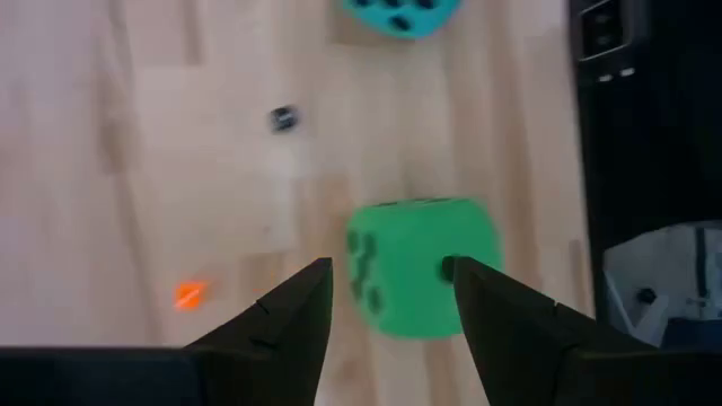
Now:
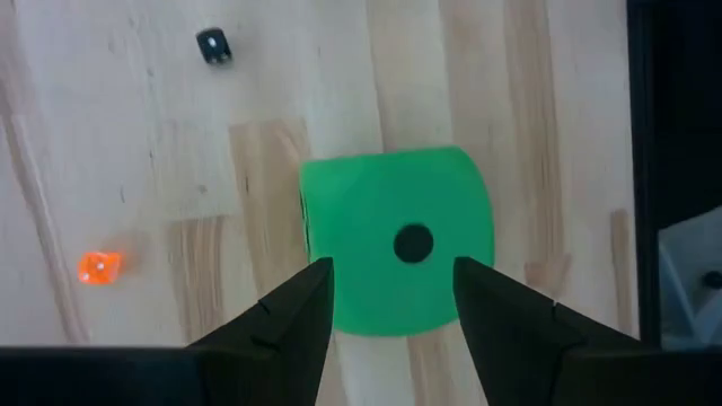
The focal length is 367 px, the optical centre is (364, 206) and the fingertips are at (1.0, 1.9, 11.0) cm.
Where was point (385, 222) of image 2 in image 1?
[427, 254]
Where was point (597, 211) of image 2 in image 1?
[560, 240]
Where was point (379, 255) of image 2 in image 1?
[425, 277]
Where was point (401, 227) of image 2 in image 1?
[439, 257]
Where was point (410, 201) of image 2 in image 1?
[441, 237]
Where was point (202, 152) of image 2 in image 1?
[270, 200]
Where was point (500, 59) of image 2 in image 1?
[489, 127]
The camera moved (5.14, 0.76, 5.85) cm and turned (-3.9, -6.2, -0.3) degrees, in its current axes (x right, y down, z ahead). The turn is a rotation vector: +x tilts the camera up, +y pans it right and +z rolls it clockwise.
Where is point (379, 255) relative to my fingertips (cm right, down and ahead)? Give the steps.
Same point in image 1: (425, 277)
Lens distortion: small
Without the rotation = (425, 277) rotated by (3.9, 6.2, 0.3) degrees = (466, 253)
Disparity in x = 466 - 379 = 87 px
Pixels from centre = 466 - 364 = 102 px
Depth = (focal length · move right - pixels from centre · move ahead) / disparity = (367 · 5.14 - 102 · 5.85) / 87 = (1886.38 - 596.7) / 87 = 1289.68 / 87 = 14.8 cm
Right of the camera = (x - centre x) · depth / focal length = (379 - 364) · 14.8 / 367 = 0.6 cm
Down from the camera = (y - centre y) · depth / focal length = (255 - 206) · 14.8 / 367 = 2.0 cm
From the fingertips = (right, down, depth) - fingertips = (0.6, 2.0, 14.8) - (1.0, 1.9, 11.0) = (-0.4, 0.1, 3.8) cm
Between the fingers? no
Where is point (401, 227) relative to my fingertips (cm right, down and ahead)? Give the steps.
Same point in image 1: (439, 257)
Lens distortion: small
Without the rotation = (439, 257) rotated by (3.9, 6.2, 0.3) degrees = (481, 233)
Disparity in x = 481 - 401 = 80 px
Pixels from centre = 481 - 364 = 117 px
Depth = (focal length · move right - pixels from centre · move ahead) / disparity = (367 · 5.14 - 117 · 5.85) / 80 = (1886.38 - 684.45) / 80 = 1201.93 / 80 = 15.0 cm
Right of the camera = (x - centre x) · depth / focal length = (401 - 364) · 15.0 / 367 = 1.5 cm
Down from the camera = (y - centre y) · depth / focal length = (227 - 206) · 15.0 / 367 = 0.9 cm
From the fingertips = (right, down, depth) - fingertips = (1.5, 0.9, 15.0) - (1.0, 1.9, 11.0) = (0.5, -1.0, 4.0) cm
Between the fingers? no
